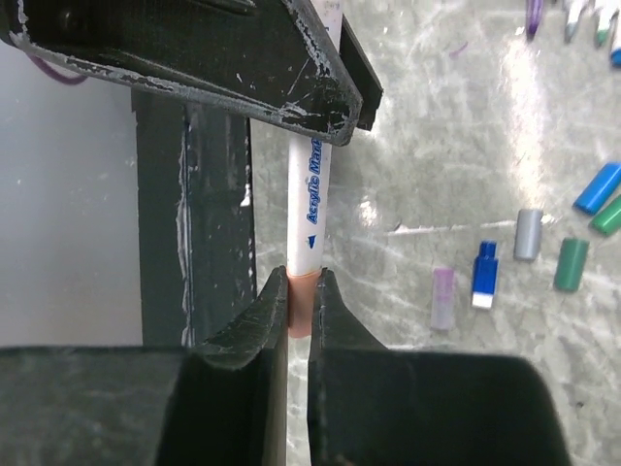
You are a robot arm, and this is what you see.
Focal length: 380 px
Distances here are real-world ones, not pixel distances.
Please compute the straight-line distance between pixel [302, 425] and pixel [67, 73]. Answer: 47.5 cm
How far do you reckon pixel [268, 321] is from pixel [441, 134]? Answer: 21.3 cm
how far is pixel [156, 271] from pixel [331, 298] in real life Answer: 27.4 cm
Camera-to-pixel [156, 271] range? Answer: 34.0 cm
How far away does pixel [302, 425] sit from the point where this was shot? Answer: 6.0 cm
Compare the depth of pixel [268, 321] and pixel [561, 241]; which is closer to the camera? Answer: pixel [268, 321]
